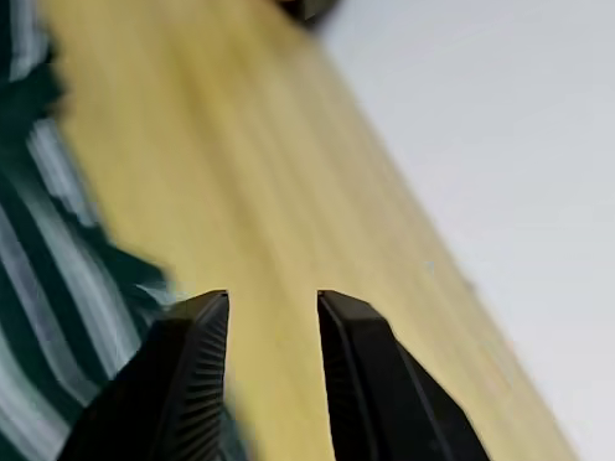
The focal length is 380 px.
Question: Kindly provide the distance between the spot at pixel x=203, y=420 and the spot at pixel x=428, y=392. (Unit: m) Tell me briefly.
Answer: approx 0.041 m

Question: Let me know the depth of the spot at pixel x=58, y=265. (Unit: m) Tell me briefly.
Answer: It's roughly 0.145 m from the lens.

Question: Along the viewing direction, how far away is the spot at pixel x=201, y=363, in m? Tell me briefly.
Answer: It's about 0.068 m away.

